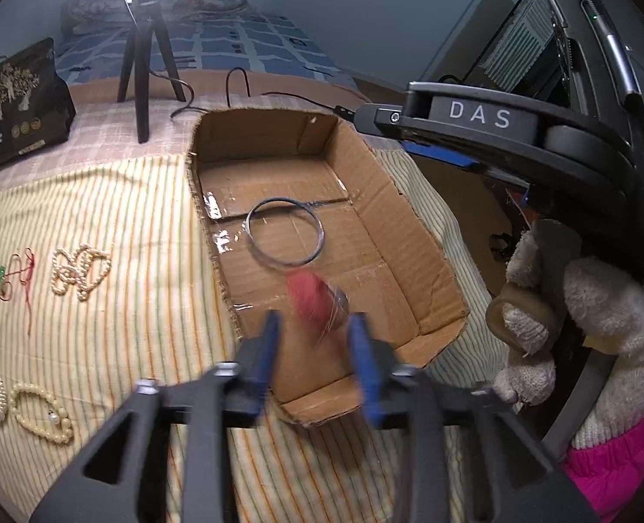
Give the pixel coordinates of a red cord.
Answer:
(29, 265)

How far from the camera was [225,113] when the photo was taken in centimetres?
21.6

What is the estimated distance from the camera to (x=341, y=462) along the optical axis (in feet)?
0.538

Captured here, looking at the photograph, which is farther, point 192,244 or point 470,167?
point 192,244

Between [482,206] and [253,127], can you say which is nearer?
[253,127]

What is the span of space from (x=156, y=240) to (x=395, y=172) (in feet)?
1.048

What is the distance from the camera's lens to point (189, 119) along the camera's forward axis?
287 mm

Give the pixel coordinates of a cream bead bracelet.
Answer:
[42, 413]

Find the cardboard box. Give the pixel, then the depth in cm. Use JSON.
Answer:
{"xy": [403, 219], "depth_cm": 24.6}

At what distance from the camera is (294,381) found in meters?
0.182

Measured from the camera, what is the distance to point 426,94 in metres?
0.075

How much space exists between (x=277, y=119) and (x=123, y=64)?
0.253 meters

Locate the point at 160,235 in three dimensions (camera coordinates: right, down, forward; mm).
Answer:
(-139, -21, 201)

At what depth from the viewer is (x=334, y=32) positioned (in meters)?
1.197

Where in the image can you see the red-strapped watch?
(316, 300)

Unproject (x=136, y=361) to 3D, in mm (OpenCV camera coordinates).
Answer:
(-131, 73, 148)

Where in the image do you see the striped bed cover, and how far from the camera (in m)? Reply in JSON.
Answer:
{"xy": [140, 245], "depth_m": 0.189}

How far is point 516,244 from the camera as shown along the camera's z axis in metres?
0.977

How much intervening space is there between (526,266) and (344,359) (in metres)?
0.153

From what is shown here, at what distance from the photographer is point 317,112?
26.5cm

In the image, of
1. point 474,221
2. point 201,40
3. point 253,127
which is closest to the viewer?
point 253,127

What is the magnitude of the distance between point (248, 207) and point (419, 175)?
281mm
